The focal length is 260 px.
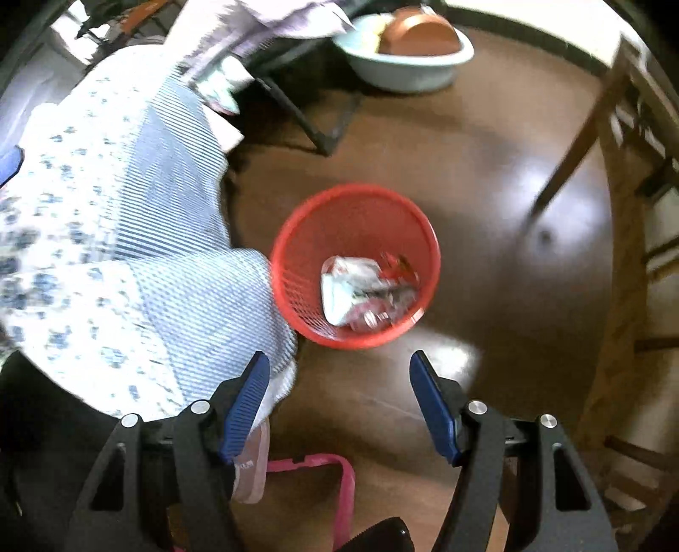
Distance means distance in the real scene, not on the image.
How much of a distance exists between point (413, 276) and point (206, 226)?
0.32 meters

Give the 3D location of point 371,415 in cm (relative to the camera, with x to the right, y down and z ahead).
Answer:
(5.4, 22.2, 42.2)

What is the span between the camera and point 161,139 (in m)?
0.29

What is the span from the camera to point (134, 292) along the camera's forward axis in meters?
0.17

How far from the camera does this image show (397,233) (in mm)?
370

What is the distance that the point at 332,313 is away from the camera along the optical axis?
0.39 m

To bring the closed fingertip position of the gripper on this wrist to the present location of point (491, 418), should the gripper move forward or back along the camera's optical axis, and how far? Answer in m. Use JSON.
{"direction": "back", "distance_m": 0.066}

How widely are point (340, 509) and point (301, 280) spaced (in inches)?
13.65

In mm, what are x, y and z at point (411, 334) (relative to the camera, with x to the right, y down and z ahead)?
(122, 78, 440)

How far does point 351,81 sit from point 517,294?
0.76m

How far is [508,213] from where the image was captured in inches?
17.33

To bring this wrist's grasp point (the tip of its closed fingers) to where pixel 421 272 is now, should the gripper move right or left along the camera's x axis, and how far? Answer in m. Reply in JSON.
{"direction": "right", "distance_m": 0.101}

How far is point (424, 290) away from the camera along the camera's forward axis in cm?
27.7

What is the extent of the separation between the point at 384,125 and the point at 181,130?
1.534ft

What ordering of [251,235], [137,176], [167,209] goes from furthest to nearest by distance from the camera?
1. [251,235]
2. [167,209]
3. [137,176]

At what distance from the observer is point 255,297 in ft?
1.00

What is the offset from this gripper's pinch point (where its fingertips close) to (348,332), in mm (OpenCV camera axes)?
(9, 23, 228)

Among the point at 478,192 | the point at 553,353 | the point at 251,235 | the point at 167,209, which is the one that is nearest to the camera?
the point at 167,209

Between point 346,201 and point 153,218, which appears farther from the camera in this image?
point 346,201

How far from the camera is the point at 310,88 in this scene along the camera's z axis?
0.66 metres

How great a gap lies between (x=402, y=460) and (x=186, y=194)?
1.883ft

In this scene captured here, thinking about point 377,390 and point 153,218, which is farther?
point 377,390

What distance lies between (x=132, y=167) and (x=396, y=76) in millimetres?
618

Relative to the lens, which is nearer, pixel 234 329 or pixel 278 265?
pixel 234 329

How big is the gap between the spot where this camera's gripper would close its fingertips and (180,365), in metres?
0.16

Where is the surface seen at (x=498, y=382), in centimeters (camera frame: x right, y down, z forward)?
(27.7, 16.3, 38.0)

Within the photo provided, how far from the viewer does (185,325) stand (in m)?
0.21
